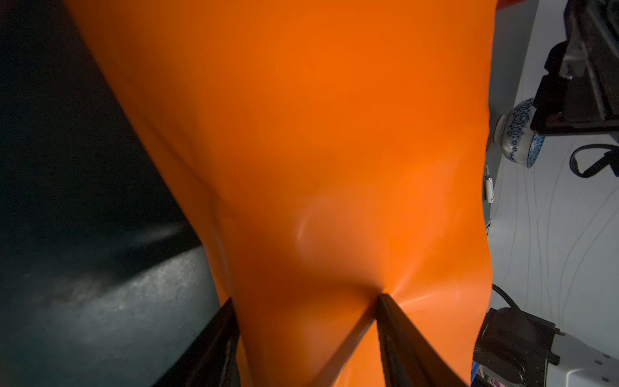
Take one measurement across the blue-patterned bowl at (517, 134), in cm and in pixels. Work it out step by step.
Real size ≈ 9.9 cm
Opposite edges: (513, 109), (529, 167)
Size in the image = sqrt((529 - 513)^2 + (167 - 109)^2) = 60 px
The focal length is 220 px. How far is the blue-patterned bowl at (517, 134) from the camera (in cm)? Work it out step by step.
Distance from the camera = focal length * real size / size in the image = 220 * 9.9 / 60 = 36.3 cm
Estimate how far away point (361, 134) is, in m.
0.060
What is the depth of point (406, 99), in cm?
6.6
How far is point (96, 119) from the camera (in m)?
0.080
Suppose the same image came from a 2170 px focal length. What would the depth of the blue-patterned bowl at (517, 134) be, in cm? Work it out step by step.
Distance from the camera = focal length * real size / size in the image = 2170 * 9.9 / 60 = 358.1 cm
